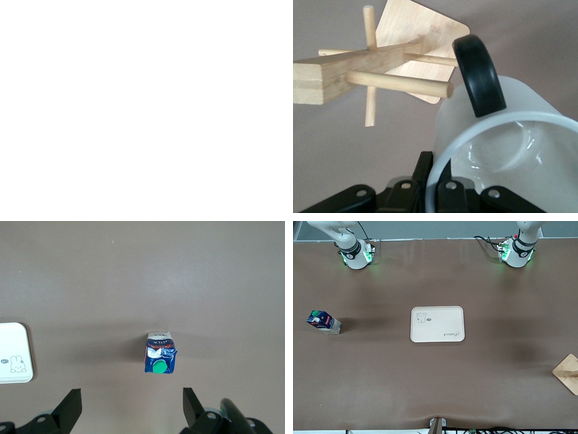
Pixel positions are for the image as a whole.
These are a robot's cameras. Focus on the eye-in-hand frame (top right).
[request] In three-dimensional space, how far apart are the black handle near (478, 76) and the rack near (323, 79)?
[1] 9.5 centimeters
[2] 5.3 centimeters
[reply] [1] 9.5 centimeters
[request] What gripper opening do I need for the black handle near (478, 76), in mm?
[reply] 15 millimeters
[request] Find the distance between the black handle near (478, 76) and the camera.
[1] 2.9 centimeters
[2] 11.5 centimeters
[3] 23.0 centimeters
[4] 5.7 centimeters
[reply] [2] 11.5 centimeters
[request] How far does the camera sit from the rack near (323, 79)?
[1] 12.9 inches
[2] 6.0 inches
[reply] [2] 6.0 inches
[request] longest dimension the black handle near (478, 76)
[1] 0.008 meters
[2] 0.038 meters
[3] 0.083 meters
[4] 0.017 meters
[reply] [2] 0.038 meters
